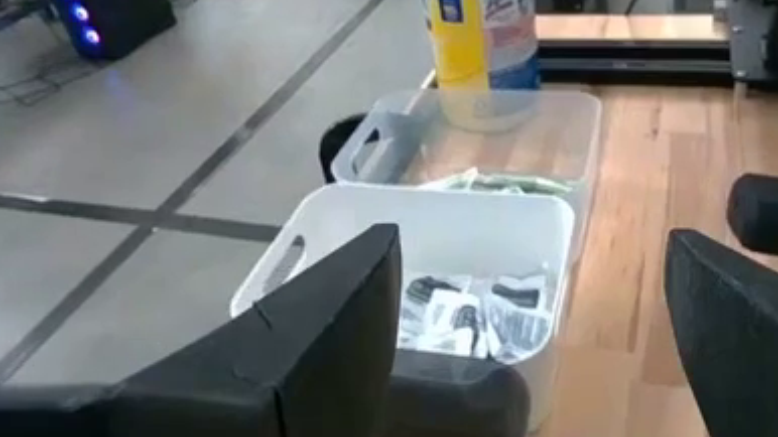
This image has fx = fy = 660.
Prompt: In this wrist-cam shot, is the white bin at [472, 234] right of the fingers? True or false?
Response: false

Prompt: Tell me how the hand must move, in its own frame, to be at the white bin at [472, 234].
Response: left 0.9 inches, down 6.2 inches, forward 12.6 inches

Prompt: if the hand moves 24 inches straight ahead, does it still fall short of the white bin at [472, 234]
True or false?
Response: false

